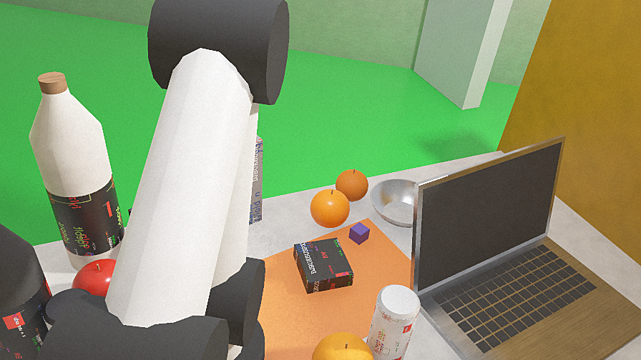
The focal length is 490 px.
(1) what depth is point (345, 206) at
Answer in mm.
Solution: 853
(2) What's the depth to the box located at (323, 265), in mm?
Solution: 772
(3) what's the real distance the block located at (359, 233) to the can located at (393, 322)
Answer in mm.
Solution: 269
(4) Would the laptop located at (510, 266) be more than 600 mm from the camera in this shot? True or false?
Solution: true
